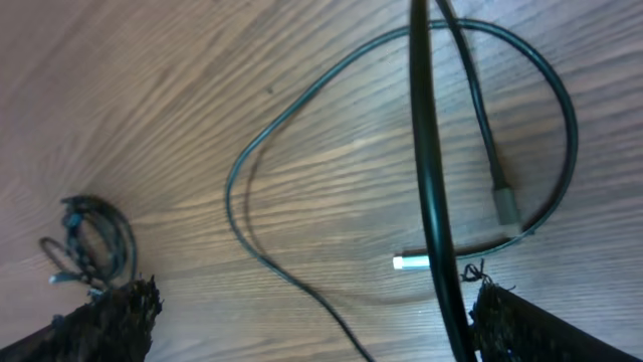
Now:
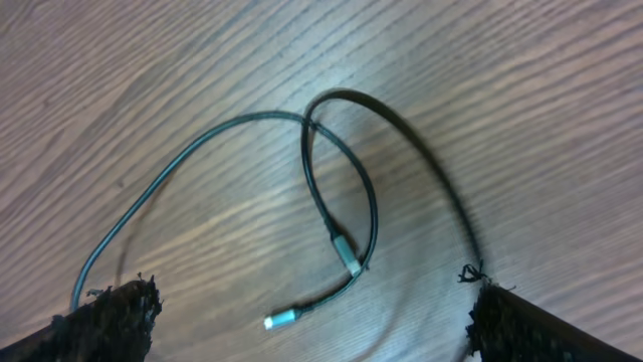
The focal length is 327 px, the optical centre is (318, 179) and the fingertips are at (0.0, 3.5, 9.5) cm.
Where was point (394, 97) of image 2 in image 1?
out of view
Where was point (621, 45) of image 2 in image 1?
out of view
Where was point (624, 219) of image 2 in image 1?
out of view
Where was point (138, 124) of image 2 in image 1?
[296, 25]
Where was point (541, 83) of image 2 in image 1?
out of view
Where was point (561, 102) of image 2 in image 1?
out of view
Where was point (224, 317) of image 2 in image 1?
[348, 244]
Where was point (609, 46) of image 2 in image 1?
out of view
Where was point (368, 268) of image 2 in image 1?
[531, 234]
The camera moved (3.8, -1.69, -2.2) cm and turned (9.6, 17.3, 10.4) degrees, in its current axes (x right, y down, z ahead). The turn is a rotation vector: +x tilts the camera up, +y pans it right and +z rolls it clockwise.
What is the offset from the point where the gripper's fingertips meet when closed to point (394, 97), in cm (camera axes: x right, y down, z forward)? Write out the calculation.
Same point in image 1: out of view, so can't triangulate
Estimated depth ≈ 22.3 cm
Right of the camera = (x - centre x) · depth / focal length = (394 - 318) · 22.3 / 327 = 5.2 cm
Down from the camera = (y - centre y) · depth / focal length = (97 - 179) · 22.3 / 327 = -5.6 cm
From the fingertips = (right, down, depth) - fingertips = (5.2, -5.6, 22.3) - (0.0, 3.5, 9.5) = (5.2, -9.1, 12.8) cm
Would closing now pinch that exact spot? no
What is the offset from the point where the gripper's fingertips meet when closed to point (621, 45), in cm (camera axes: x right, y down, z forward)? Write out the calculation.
Same point in image 1: out of view, so can't triangulate
Estimated depth ≈ 20.2 cm
Right of the camera ≈ 18.9 cm
Down from the camera ≈ -8.3 cm
From the fingertips = (right, down, depth) - fingertips = (18.9, -8.3, 20.2) - (0.0, 3.5, 9.5) = (18.9, -11.8, 10.7) cm
Would closing now pinch that exact spot? no
